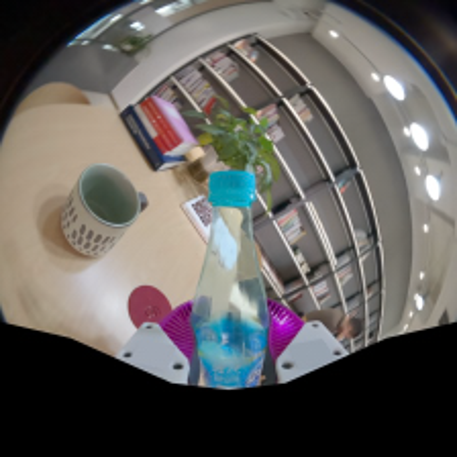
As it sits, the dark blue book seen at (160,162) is 4.5 centimeters tall.
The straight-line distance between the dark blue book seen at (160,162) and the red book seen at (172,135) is 8.1 centimeters.
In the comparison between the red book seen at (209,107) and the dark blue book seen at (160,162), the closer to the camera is the dark blue book.
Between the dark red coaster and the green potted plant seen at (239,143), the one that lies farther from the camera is the green potted plant.
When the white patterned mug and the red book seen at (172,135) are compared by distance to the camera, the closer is the white patterned mug.
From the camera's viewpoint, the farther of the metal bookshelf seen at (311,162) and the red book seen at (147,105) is the metal bookshelf.
